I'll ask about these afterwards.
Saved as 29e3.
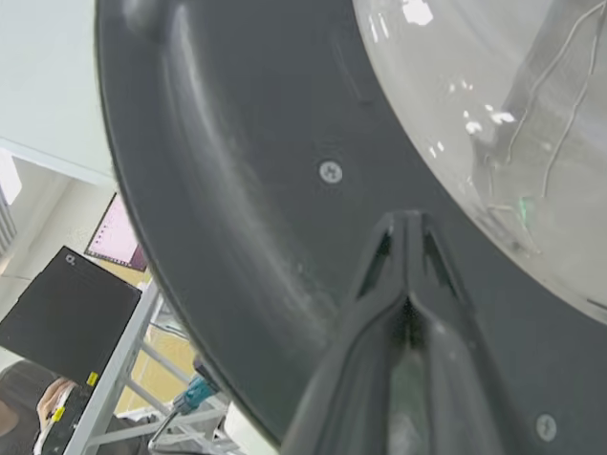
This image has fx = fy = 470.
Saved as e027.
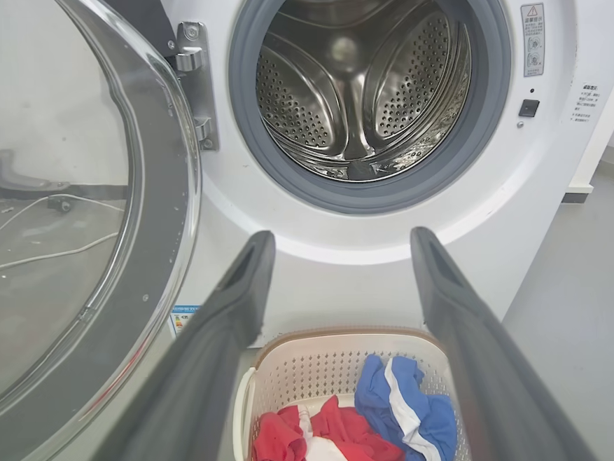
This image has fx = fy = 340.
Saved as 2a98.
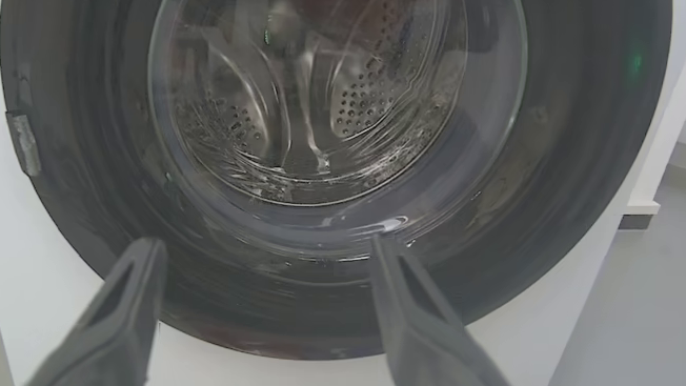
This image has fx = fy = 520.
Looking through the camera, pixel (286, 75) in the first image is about 15.2 centimeters away.
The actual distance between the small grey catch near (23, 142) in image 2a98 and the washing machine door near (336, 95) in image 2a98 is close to 25.8 centimeters.
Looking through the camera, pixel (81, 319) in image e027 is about 31.3 centimeters away.
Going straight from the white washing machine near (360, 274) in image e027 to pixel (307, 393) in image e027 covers 21.9 centimeters.
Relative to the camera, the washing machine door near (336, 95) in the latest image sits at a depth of 46.9 centimeters.
